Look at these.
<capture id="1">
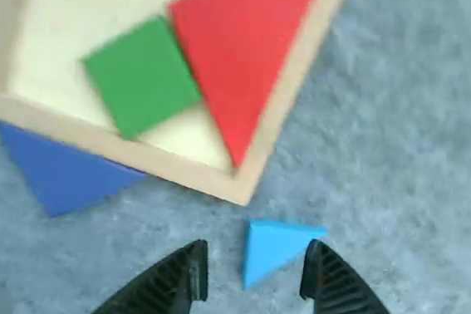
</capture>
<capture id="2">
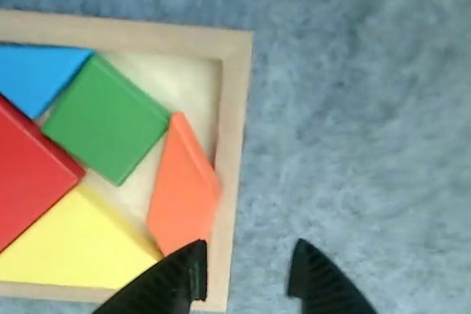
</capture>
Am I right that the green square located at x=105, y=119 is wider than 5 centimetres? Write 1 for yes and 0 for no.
0

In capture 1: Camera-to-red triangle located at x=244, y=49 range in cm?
14.2 centimetres

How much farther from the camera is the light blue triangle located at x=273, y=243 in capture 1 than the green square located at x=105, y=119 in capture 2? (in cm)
2.9 centimetres

